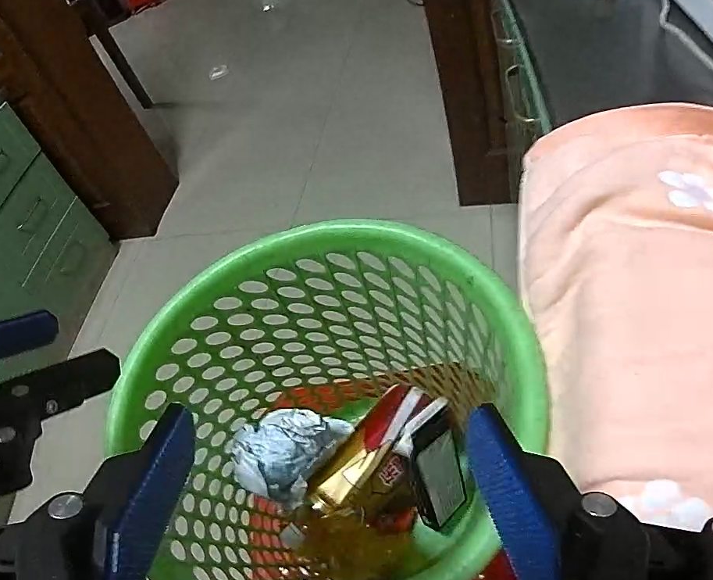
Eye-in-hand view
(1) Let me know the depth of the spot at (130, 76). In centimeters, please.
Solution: The camera is 220.7 cm from the spot at (130, 76).
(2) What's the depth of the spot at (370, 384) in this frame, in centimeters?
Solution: The depth is 46.5 cm.
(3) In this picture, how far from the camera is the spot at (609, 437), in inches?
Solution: Its depth is about 6.9 in.
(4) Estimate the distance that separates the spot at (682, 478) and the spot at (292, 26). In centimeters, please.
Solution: Roughly 290.8 cm in a straight line.
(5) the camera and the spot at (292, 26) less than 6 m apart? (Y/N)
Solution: Y.
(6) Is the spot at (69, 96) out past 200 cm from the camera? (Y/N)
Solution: N.
